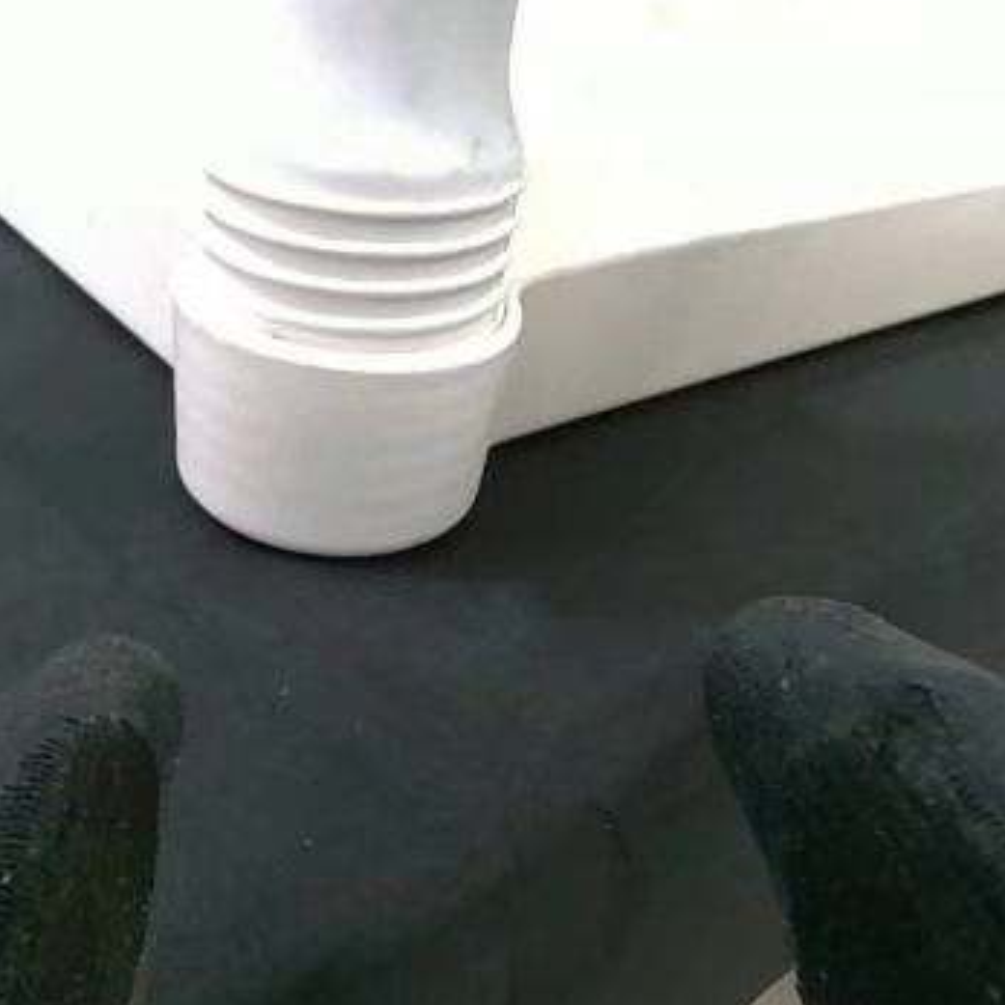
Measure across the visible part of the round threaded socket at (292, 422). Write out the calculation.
Real size: about 5.1 cm
Edges: (178, 416), (487, 433)
Size in the image = sqrt((487 - 178)^2 + (433 - 416)^2) = 309 px
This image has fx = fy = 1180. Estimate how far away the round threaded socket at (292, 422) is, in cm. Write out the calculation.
Distance from the camera = focal length * real size / size in the image = 1180 * 5.1 / 309 = 19.5 cm
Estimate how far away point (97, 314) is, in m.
0.27
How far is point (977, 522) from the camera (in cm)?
24.4
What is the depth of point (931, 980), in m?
0.07
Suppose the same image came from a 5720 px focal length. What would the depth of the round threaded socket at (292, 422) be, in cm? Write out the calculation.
Distance from the camera = focal length * real size / size in the image = 5720 * 5.1 / 309 = 94.4 cm
